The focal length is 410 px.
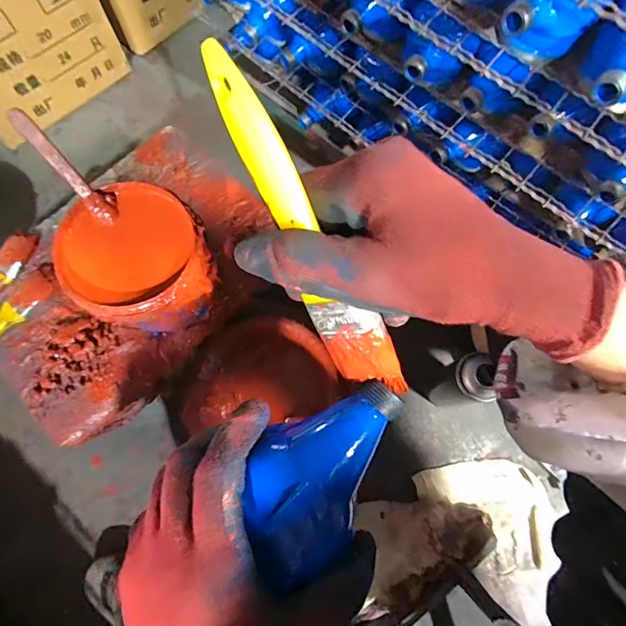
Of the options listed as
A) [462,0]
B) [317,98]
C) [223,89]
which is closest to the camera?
[223,89]

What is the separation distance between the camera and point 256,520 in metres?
0.198

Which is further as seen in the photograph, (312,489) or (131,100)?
(131,100)

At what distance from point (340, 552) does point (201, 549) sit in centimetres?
7.5

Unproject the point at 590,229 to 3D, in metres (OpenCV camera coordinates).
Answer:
(0.320, -0.096, 0.470)

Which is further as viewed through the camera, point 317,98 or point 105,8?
point 105,8

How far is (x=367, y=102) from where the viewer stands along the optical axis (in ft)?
2.016

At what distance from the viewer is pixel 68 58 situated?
73.9 centimetres

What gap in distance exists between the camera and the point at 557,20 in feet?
1.189

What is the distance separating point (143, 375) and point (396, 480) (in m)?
0.400

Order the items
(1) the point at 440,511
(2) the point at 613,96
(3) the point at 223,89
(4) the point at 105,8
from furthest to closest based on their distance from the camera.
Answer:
1. (4) the point at 105,8
2. (1) the point at 440,511
3. (2) the point at 613,96
4. (3) the point at 223,89

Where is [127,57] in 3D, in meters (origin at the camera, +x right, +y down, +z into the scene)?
(-0.385, -0.531, 0.856)

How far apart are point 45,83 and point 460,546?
1014mm

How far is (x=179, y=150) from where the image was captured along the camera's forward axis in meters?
0.607

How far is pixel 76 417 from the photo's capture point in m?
0.500

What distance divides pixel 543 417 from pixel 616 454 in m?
0.033

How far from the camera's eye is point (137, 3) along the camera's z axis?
0.783 meters

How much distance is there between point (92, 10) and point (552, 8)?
732 mm

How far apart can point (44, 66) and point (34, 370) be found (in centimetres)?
56.2

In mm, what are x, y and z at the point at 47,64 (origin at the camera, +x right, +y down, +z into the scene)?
(-464, -434, 723)

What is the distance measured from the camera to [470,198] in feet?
0.630

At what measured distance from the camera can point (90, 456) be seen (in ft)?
2.133
